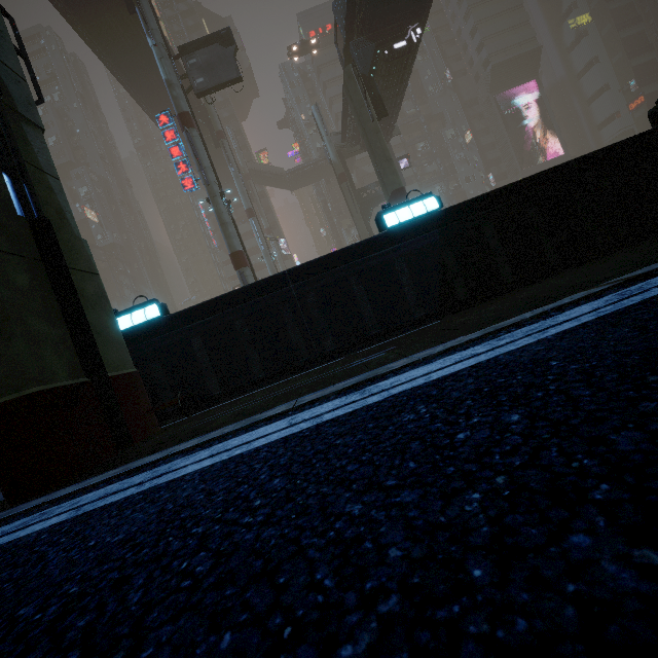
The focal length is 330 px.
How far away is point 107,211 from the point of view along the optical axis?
6162cm

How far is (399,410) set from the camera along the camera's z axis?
1.81m

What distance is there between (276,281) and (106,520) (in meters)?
5.06

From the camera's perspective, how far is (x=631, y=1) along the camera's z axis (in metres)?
64.6

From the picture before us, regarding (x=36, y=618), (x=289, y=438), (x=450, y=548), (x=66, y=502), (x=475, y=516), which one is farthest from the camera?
(x=66, y=502)

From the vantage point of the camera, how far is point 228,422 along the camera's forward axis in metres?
3.74

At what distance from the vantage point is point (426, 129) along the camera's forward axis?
58.5 m

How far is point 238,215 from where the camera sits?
2356 inches

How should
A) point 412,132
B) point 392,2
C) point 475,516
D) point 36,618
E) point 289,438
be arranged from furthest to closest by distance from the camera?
point 412,132 → point 392,2 → point 289,438 → point 36,618 → point 475,516

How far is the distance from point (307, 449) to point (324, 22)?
78.3 metres

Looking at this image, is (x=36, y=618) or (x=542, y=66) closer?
(x=36, y=618)

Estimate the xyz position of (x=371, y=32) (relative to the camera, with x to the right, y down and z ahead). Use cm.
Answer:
(266, -1850, 2052)

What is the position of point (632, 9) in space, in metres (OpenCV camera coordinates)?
(59.62, -62.65, 64.56)

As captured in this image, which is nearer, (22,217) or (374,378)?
(374,378)

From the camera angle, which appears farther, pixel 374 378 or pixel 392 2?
pixel 392 2

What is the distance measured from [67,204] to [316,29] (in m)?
72.2

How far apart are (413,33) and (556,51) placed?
268ft

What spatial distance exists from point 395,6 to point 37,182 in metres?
23.5

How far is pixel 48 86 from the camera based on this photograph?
2488 inches

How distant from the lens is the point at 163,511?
5.40ft

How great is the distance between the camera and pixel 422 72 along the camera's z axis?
6059cm

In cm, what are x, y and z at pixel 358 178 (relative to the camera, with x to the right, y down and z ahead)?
(524, -2695, 5888)

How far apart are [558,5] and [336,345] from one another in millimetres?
105585
